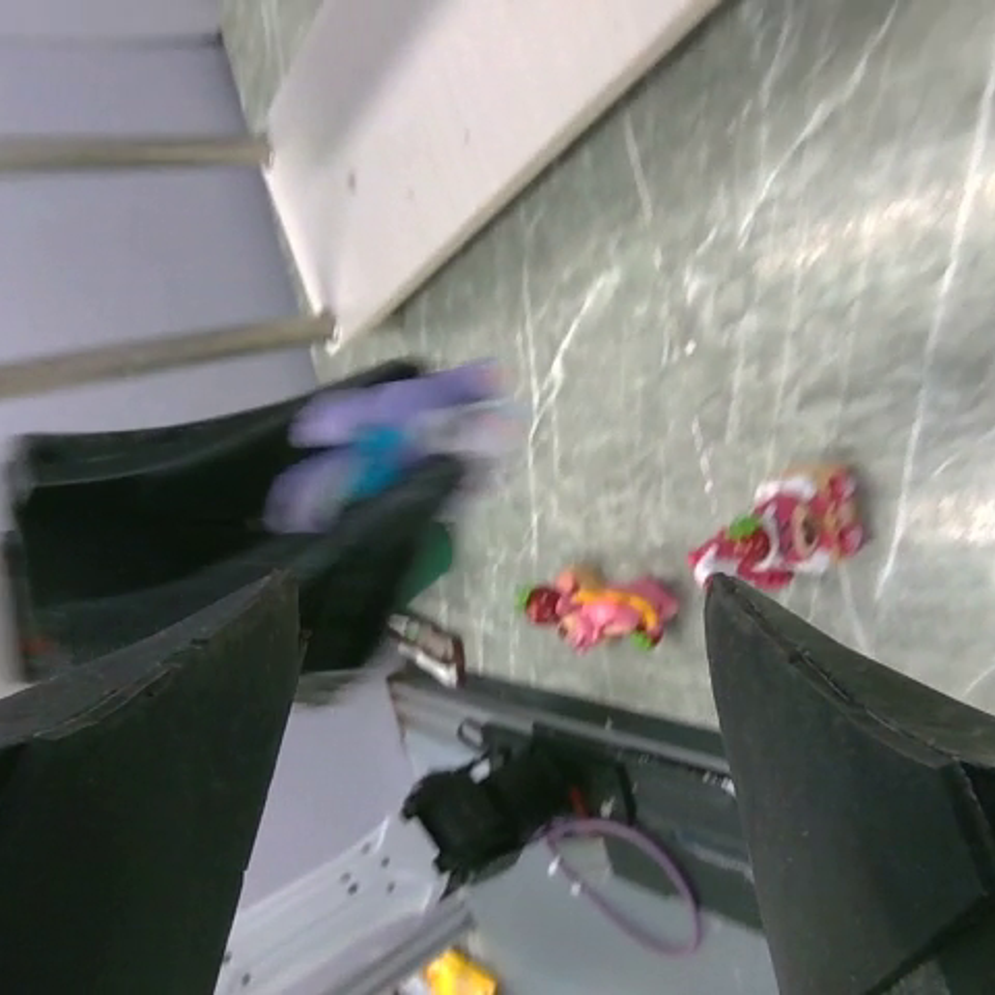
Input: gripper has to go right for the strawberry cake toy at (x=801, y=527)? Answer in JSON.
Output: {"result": true}
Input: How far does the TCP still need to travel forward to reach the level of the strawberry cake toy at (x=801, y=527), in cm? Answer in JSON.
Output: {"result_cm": 16.5}
